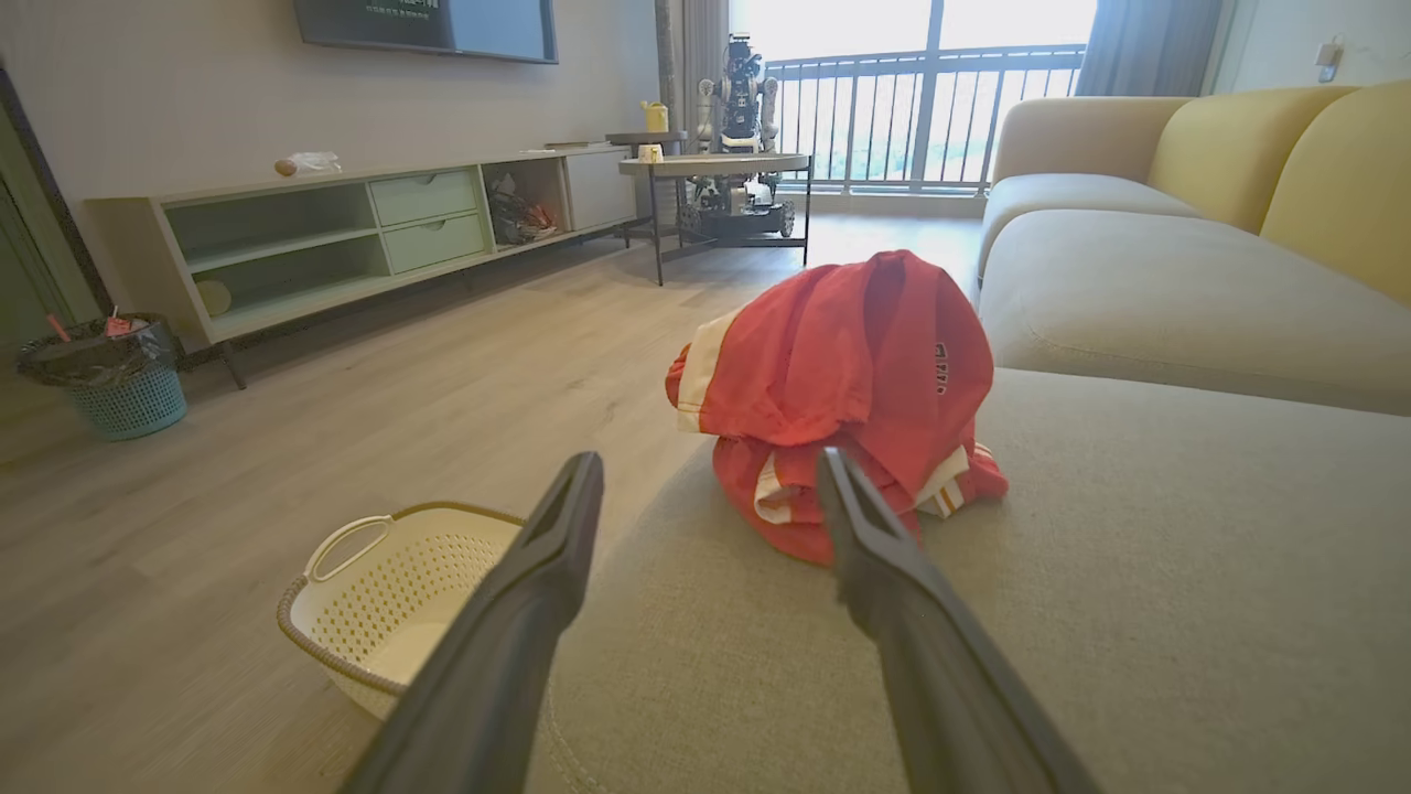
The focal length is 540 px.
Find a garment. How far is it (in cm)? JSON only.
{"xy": [848, 387], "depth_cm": 27.0}
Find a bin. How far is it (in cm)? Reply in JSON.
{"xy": [111, 376], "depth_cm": 116.4}
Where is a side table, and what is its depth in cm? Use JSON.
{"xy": [717, 165], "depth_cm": 201.3}
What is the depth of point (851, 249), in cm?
263.2
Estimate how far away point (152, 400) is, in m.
1.24
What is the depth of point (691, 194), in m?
2.97
